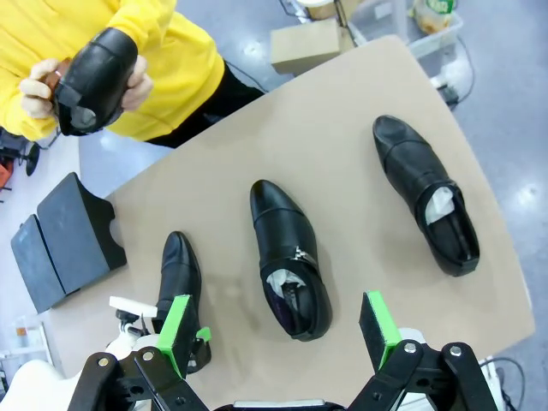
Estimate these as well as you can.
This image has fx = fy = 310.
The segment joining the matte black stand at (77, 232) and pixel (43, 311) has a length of 0.4 metres.
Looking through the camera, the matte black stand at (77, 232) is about 0.6 metres away.
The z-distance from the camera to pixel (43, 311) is 0.7 metres.
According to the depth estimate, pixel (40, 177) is 2.5 metres from the camera.
